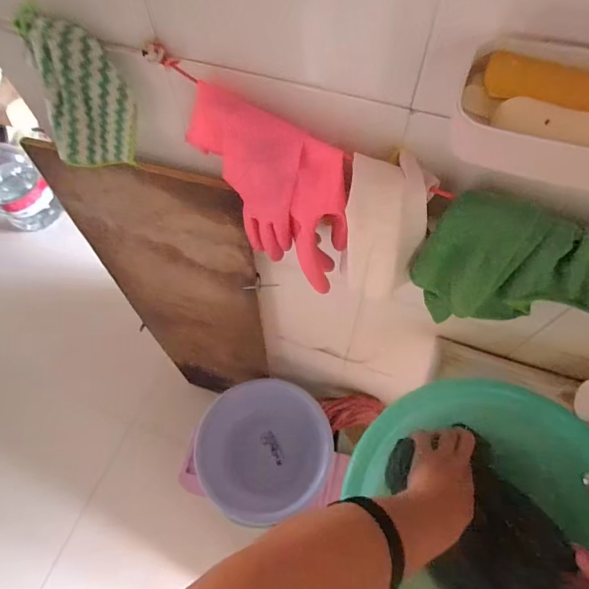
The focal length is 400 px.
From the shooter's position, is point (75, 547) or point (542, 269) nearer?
point (542, 269)

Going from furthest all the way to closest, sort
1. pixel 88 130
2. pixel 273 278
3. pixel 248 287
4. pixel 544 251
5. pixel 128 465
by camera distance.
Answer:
1. pixel 128 465
2. pixel 273 278
3. pixel 248 287
4. pixel 88 130
5. pixel 544 251

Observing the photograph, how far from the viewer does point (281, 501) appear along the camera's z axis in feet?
3.279

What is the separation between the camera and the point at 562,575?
47.1 cm

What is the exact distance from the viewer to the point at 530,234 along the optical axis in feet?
1.167

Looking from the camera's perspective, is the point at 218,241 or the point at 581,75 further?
the point at 218,241

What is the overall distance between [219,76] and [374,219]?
0.633 ft

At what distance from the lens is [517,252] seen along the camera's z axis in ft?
1.200

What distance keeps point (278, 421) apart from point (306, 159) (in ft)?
2.724

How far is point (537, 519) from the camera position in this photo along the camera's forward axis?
0.506m

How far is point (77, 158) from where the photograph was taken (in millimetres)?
437

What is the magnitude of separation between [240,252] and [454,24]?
393 millimetres

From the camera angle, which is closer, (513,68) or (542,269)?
(513,68)

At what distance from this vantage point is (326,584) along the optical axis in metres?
0.285

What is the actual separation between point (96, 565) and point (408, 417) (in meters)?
1.318

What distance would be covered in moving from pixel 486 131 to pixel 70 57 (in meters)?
0.383

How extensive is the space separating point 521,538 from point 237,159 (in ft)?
1.893

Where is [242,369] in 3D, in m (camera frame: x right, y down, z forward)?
(-0.132, 0.192, 1.023)

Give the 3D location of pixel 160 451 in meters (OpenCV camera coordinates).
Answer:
(-0.571, 0.669, 1.706)

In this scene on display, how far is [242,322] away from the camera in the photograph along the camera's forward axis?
2.698ft

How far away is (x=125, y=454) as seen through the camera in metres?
1.585

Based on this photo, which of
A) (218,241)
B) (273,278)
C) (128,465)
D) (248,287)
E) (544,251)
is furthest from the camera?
(128,465)

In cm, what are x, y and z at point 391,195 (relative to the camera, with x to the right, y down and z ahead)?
(8.8, -9.0, 36.7)
